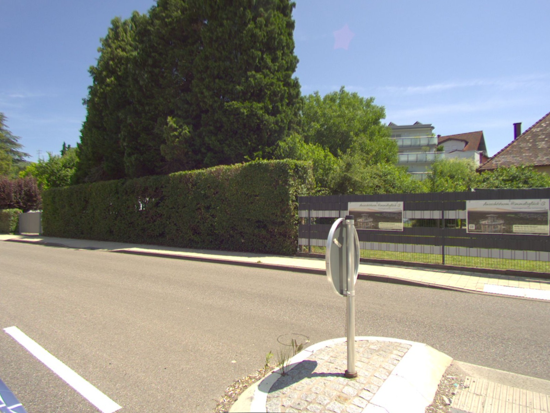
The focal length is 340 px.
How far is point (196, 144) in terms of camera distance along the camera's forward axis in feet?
44.7

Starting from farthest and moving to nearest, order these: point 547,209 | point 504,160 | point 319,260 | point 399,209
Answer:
point 504,160 → point 319,260 → point 399,209 → point 547,209

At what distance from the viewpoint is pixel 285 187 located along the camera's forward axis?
10184 mm

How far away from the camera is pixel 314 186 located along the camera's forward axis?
37.4 feet

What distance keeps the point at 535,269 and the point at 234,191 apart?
789 cm

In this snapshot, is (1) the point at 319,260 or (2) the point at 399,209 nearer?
(2) the point at 399,209

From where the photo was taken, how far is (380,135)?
1713 inches

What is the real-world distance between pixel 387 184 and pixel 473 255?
4.62 m

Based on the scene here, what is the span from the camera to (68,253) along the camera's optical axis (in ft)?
41.2

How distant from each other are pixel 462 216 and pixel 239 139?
8095 millimetres

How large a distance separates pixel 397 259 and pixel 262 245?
4.05 meters

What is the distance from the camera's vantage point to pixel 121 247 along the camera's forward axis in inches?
536

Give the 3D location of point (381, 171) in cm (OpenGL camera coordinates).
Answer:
(400, 128, -1311)

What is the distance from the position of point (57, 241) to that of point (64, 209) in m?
2.38

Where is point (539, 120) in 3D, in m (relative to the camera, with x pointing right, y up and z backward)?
(20.35, 6.43, -27.38)

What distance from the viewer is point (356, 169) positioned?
11.3m

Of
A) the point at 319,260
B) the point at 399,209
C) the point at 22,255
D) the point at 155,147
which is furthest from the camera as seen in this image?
the point at 155,147

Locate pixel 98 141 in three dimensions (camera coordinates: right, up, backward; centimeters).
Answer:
(-938, 334, -1779)

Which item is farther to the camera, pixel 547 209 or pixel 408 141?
pixel 408 141

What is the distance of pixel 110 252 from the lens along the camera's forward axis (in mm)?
12607

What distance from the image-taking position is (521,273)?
7.11 meters

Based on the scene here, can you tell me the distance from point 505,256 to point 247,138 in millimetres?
8928

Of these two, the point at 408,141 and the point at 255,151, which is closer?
the point at 255,151
